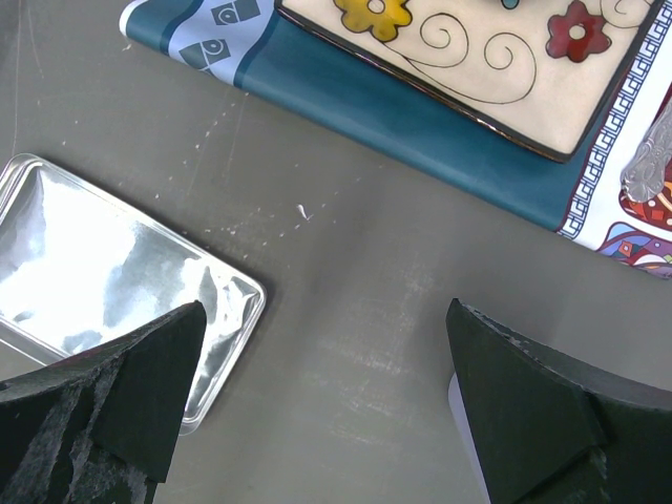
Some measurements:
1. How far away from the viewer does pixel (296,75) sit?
It's 10 in away.
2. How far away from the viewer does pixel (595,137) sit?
It's 11 in away.
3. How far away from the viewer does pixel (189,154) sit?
It's 11 in away.
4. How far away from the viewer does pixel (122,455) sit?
It's 4 in away.
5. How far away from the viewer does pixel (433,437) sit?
It's 11 in away.
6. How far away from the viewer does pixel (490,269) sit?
It's 11 in away.
